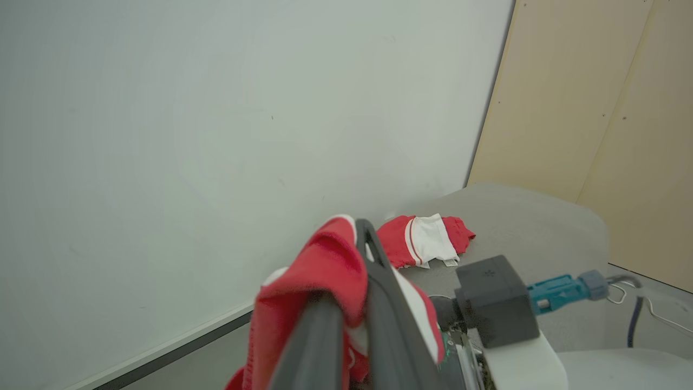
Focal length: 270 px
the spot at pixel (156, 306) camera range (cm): 57.8
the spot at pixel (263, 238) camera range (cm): 73.6
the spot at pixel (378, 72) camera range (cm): 84.0
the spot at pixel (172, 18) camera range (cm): 44.4
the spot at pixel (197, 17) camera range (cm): 47.0
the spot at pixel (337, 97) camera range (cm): 76.3
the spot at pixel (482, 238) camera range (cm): 69.1
